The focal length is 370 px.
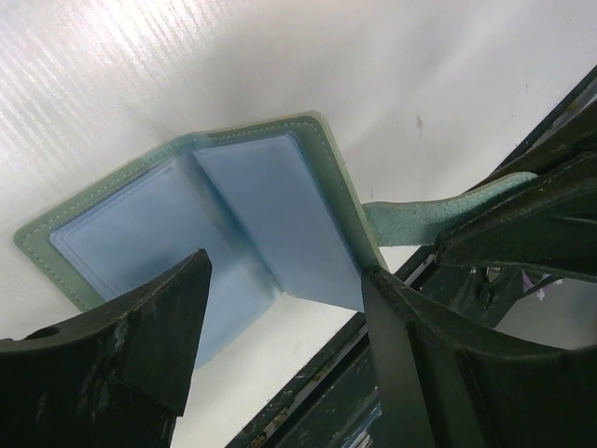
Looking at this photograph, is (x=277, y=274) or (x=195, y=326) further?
(x=277, y=274)

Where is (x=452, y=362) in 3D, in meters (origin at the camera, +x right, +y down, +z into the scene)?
(0.026, 0.023, 0.063)

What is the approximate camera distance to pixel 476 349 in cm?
6.3

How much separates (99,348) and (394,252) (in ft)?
0.740

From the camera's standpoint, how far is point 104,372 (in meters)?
0.072

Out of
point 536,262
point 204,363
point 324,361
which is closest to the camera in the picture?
point 536,262

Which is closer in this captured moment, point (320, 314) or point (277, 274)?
point (277, 274)

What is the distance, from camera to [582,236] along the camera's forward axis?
114mm

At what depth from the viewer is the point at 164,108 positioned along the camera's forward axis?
0.161 m

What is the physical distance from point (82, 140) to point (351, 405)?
254 mm

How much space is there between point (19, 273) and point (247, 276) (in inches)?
3.91

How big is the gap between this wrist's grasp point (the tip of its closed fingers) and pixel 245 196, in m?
0.039

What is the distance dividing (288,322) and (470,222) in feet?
0.459

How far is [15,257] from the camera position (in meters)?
0.143

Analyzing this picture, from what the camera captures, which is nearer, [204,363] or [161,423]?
[161,423]

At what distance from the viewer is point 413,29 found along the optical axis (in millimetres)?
231

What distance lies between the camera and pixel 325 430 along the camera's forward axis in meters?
0.272

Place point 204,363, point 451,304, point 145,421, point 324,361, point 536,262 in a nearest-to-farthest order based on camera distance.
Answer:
1. point 145,421
2. point 536,262
3. point 204,363
4. point 324,361
5. point 451,304

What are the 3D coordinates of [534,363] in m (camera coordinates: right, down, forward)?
(0.027, 0.016, 0.042)

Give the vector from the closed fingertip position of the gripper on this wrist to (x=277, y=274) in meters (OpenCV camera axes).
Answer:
(-0.007, 0.007, 0.052)

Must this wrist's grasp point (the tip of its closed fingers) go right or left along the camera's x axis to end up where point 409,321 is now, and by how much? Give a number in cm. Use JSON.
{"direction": "right", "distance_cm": 3.3}

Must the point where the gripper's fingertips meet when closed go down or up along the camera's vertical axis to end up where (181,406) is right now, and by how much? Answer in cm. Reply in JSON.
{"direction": "down", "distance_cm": 3.8}

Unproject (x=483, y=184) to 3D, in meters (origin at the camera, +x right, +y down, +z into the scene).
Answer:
(0.059, -0.014, 0.118)

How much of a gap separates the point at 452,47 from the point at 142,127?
219 millimetres

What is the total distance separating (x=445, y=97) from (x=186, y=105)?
18.8 centimetres

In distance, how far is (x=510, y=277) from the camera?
0.367 meters

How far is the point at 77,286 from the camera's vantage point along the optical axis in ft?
0.499
